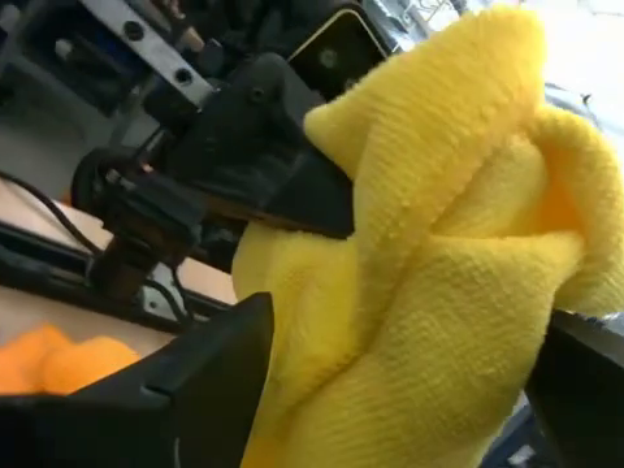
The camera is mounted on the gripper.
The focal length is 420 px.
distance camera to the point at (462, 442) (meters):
0.082
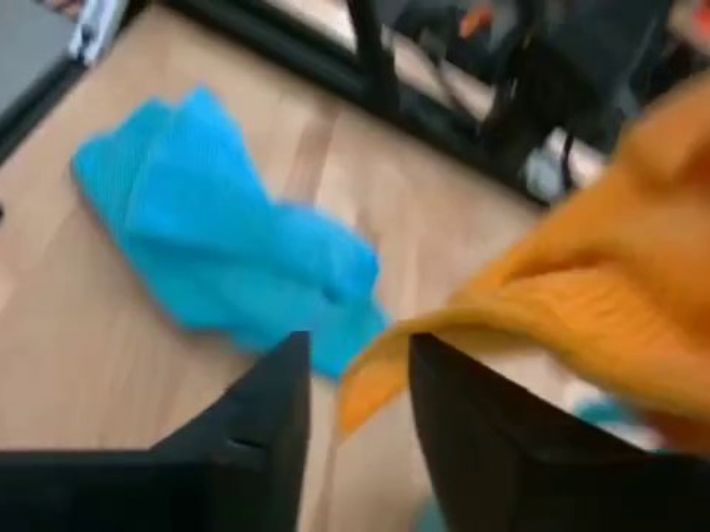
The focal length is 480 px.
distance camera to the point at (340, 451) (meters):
0.266
